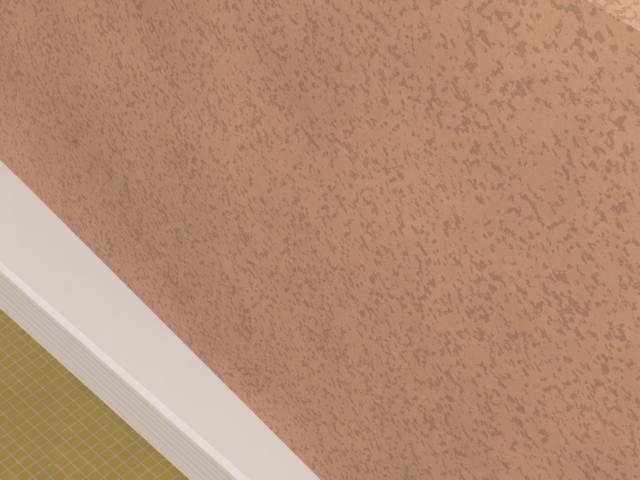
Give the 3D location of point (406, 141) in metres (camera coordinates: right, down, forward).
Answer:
(0.019, -0.022, 0.304)

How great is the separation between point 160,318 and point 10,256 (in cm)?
6.7

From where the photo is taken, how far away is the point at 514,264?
29.2 cm

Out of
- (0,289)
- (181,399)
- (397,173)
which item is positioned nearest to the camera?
(397,173)

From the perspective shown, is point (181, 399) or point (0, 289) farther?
point (0, 289)

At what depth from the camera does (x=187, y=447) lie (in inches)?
17.90

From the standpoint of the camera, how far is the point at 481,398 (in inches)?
12.97

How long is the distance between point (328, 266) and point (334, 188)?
3.0 centimetres

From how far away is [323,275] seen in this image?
1.202 ft

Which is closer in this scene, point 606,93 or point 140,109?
point 606,93

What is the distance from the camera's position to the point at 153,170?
42.7 centimetres

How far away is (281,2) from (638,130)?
0.352 ft

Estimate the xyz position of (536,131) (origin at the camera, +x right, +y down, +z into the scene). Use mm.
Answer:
(42, -21, 265)

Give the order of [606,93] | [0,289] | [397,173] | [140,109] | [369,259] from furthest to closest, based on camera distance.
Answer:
[0,289] > [140,109] > [369,259] > [397,173] > [606,93]

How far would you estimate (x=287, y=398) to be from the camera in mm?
425

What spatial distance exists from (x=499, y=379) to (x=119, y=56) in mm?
160

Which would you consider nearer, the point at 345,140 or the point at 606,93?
the point at 606,93

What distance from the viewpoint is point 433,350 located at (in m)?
0.337

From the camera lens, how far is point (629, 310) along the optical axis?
268 mm

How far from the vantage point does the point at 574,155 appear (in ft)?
0.852

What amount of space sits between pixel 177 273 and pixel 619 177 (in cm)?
22.4

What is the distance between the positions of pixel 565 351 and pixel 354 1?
3.44 inches

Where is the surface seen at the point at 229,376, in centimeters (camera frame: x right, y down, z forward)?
(-3.0, 4.5, 45.6)
